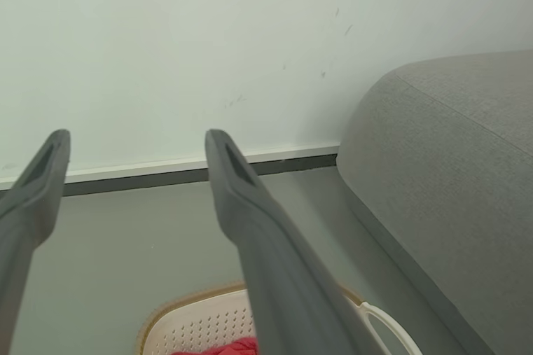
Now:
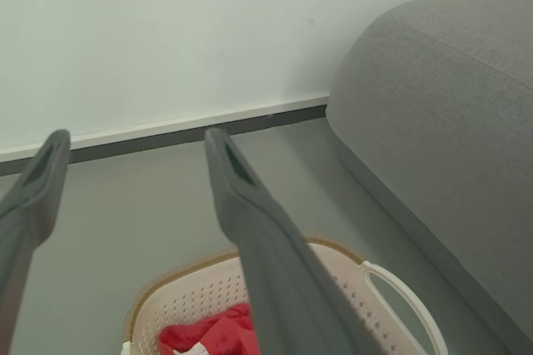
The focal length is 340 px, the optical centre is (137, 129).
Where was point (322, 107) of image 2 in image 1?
[333, 156]
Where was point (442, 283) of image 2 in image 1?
[447, 334]
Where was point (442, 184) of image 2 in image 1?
[442, 234]
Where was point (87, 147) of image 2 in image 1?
[104, 179]
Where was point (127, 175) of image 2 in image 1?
[145, 208]
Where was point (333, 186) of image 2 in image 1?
[342, 232]
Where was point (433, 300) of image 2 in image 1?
[437, 350]
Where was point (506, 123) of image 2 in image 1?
[497, 179]
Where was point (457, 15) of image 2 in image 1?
[456, 78]
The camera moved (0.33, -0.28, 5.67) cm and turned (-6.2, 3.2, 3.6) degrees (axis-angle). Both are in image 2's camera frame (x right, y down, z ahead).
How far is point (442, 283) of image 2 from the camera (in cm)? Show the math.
In image 1: (447, 334)
Lens distortion: too large to triangulate
Estimated depth ≈ 48.5 cm
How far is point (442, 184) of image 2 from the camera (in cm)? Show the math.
In image 1: (442, 234)
Lens distortion: too large to triangulate
Estimated depth ≈ 42.2 cm
